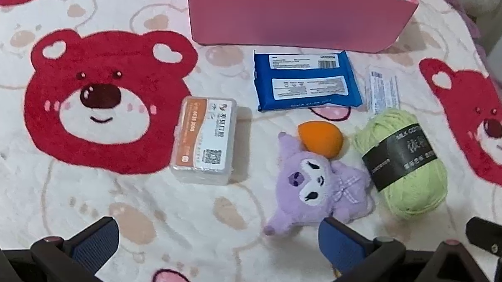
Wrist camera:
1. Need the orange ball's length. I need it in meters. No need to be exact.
About 0.05 metres.
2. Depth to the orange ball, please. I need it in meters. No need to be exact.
About 0.32 metres.
